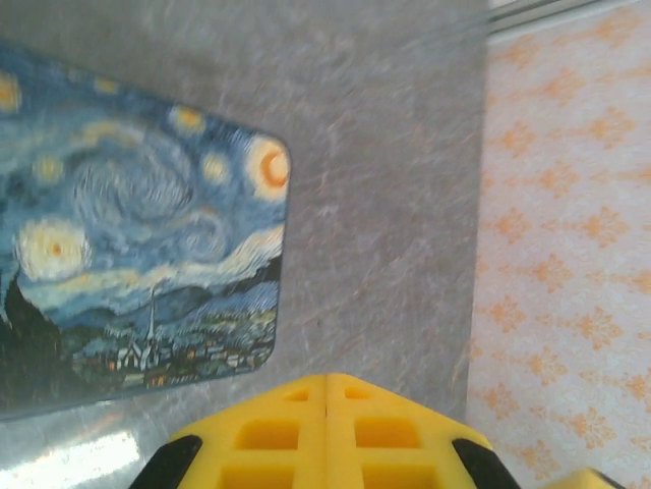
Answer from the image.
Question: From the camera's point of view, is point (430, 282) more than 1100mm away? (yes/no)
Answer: No

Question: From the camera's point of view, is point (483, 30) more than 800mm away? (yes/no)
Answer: No

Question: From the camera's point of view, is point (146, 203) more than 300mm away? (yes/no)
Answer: No

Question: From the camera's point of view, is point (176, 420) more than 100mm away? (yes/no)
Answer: Yes

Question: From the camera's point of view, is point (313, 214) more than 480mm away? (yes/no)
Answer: No

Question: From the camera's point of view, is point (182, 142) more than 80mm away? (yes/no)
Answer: Yes

